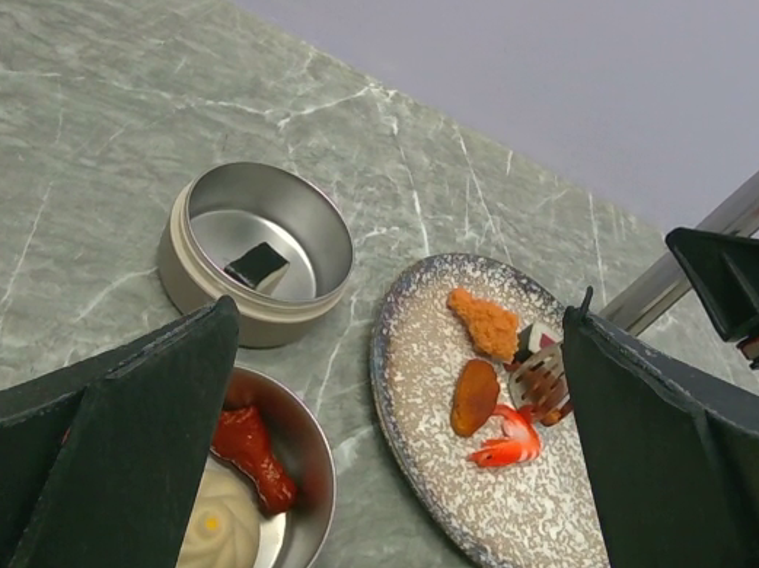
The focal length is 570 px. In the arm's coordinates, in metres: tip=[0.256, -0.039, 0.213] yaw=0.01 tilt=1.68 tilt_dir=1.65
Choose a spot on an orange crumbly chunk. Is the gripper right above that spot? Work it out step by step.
Orange crumbly chunk: at (491, 325)
Spot straight below the gripper: (167, 547)
Gap right in the picture ≈ 0.180 m
Gap up in the picture ≈ 0.190 m
Picture right, in the arm's axes = (cos(yaw), sin(yaw)) = (cos(0.01), sin(0.01)) = (1.000, 0.010)
Picture up, in the arm's axes = (-sin(yaw), cos(yaw)) = (-0.010, 1.000)
Move = gap right × picture right + gap up × picture up = 0.180 × (1.000, 0.010) + 0.190 × (-0.010, 1.000) = (0.178, 0.192) m
New position = tip + move = (0.256, -0.039) + (0.178, 0.192) = (0.434, 0.153) m
Distance to move = √(0.178² + 0.192²) = 0.262 m
Lined up (within 0.02 m)? 0.262 ≥ 0.02, so no
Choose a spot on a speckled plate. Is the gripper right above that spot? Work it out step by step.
Speckled plate: at (525, 520)
Spot straight below the gripper: (167, 547)
Gap right in the picture ≈ 0.220 m
Gap up in the picture ≈ 0.059 m
Picture right, in the arm's axes = (cos(yaw), sin(yaw)) = (cos(0.01), sin(0.01)) = (1.000, 0.010)
Picture up, in the arm's axes = (-sin(yaw), cos(yaw)) = (-0.010, 1.000)
Move = gap right × picture right + gap up × picture up = 0.220 × (1.000, 0.010) + 0.059 × (-0.010, 1.000) = (0.219, 0.061) m
New position = tip + move = (0.256, -0.039) + (0.219, 0.061) = (0.475, 0.022) m
Distance to move = √(0.219² + 0.061²) = 0.227 m
Lined up (within 0.02 m)? 0.227 ≥ 0.02, so no
